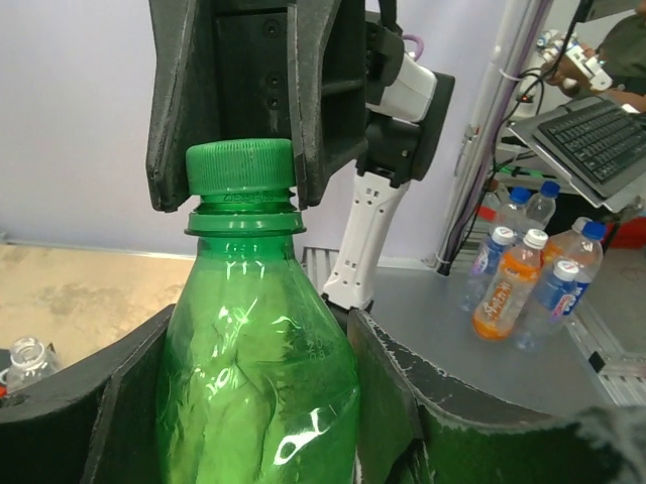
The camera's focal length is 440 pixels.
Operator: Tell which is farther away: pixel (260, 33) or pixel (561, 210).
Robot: pixel (561, 210)
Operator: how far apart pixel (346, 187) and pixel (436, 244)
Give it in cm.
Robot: 24.4 centimetres
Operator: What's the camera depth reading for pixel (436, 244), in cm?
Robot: 97.5 centimetres
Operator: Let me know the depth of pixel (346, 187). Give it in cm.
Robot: 90.1 centimetres
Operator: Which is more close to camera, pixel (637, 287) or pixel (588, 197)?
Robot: pixel (588, 197)
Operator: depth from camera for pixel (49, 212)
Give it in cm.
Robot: 87.4 centimetres
